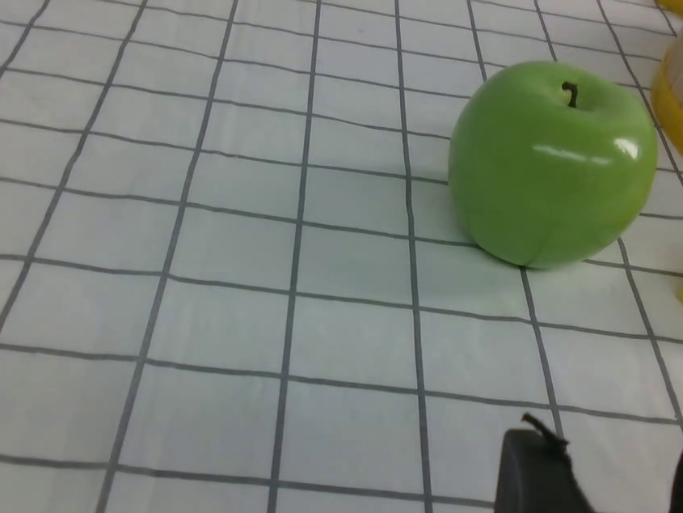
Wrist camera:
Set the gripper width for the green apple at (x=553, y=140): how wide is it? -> Somewhere near 77 mm.
